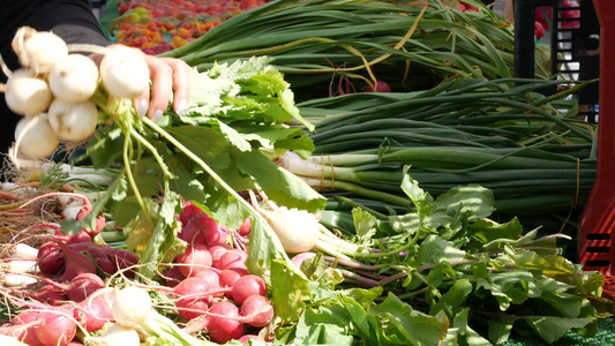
depth reading for the green leaf at (279, 182) - 38.3 inches.
depth reading for the bunch of green onions at (454, 144) - 51.1 inches.
depth reading for the red radish at (203, 231) - 41.1 inches.
depth reading for the white root vegetable at (290, 225) - 42.2 inches.
